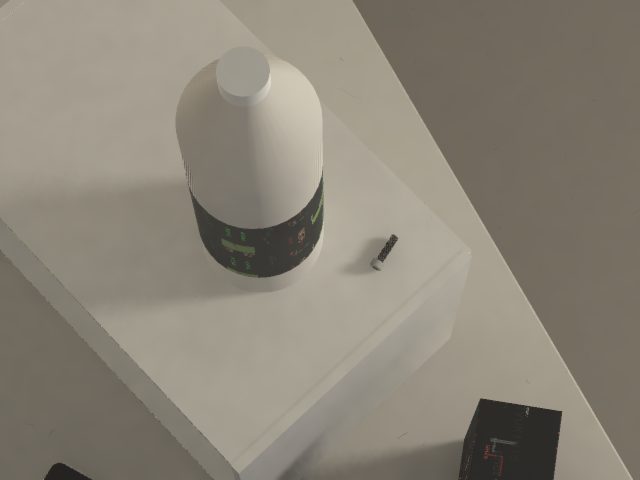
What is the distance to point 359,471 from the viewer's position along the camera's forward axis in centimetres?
150.6

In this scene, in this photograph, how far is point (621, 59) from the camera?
8.205 feet

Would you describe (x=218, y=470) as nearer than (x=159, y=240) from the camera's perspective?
No

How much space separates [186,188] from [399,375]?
0.27 metres

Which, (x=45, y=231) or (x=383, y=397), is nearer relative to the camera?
(x=45, y=231)

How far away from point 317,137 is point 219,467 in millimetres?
495

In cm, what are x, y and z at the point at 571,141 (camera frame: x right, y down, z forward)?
(34.2, -13.4, 246.7)

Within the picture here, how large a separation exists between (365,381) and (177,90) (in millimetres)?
260

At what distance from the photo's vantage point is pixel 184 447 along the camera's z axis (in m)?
1.50

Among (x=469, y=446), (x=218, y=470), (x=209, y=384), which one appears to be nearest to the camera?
(x=209, y=384)

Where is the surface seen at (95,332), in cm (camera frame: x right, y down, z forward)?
(-19.0, 7.8, 153.3)

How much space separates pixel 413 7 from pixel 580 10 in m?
0.23

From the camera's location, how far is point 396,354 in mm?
1382

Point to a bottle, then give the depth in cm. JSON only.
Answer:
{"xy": [254, 168], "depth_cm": 105.9}

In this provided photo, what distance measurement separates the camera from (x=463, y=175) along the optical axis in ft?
8.05

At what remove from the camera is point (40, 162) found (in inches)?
52.10

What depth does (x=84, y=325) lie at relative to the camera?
5.034 ft

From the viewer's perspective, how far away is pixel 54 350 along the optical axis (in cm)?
153.7
